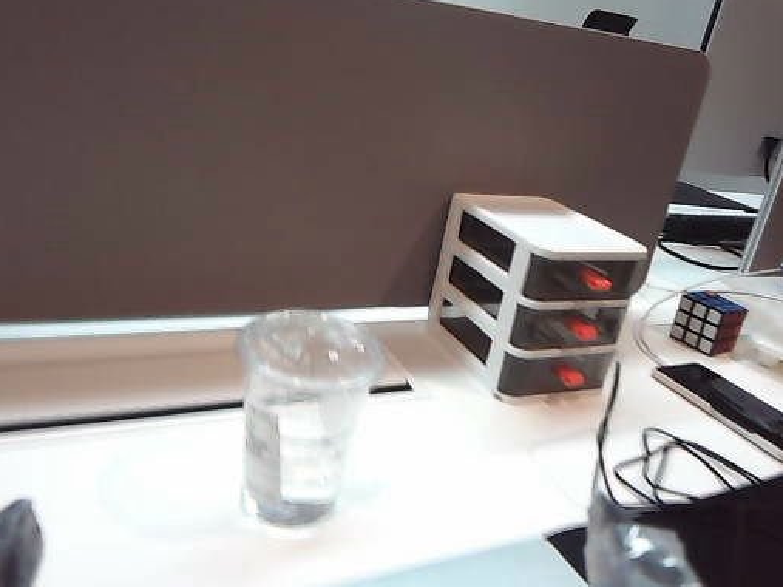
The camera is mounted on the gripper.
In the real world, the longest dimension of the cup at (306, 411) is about 138mm.
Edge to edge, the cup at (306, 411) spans 71mm.
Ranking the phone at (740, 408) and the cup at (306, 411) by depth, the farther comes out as the phone.
